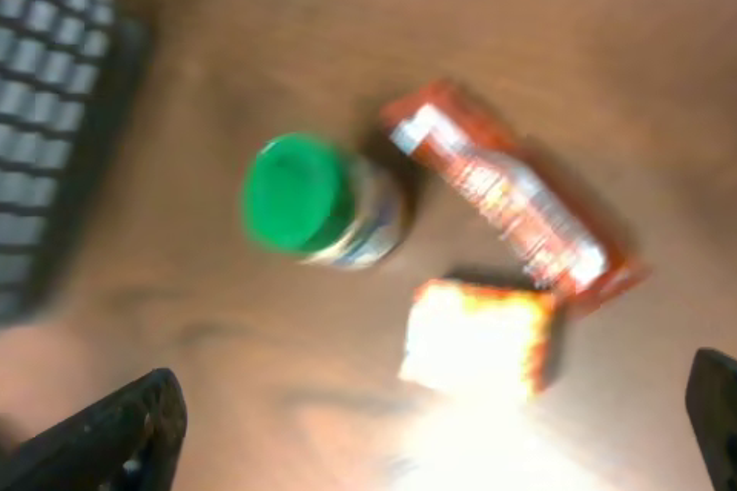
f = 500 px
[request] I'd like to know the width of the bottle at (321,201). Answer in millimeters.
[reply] Around 65 mm across.
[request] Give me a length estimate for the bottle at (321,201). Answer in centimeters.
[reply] Estimated 10.1 cm.
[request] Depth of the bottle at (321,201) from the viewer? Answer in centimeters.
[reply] About 26.2 cm.
